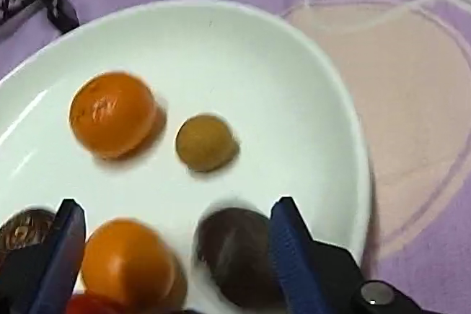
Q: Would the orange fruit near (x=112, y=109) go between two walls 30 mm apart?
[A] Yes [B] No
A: [B]
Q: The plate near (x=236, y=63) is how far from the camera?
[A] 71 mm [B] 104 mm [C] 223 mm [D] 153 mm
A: [C]
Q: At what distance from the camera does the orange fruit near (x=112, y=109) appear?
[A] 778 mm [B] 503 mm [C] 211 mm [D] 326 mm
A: [C]
